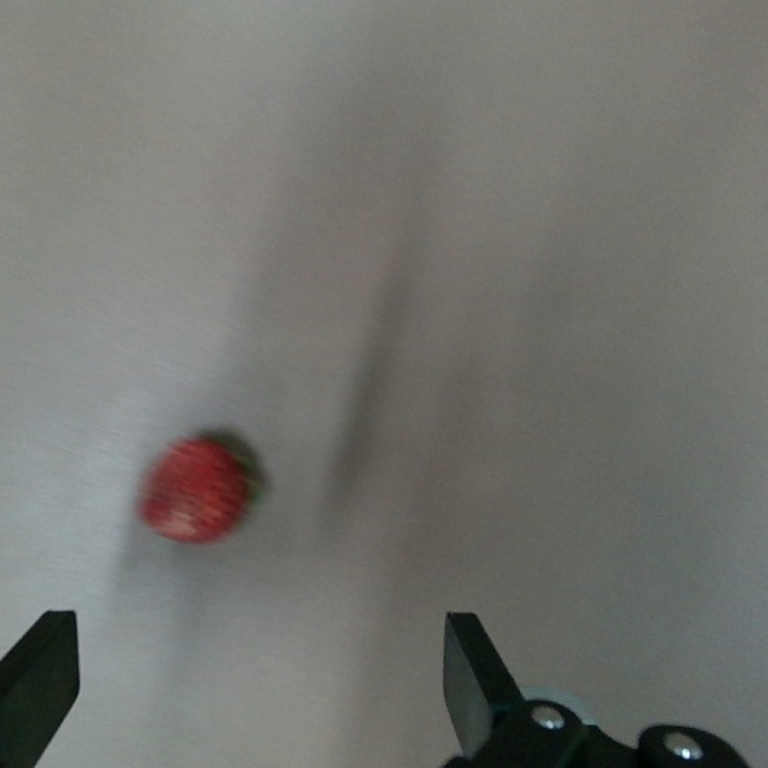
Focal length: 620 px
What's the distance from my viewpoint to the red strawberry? About 7.4 inches from the camera.
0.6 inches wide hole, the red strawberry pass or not no
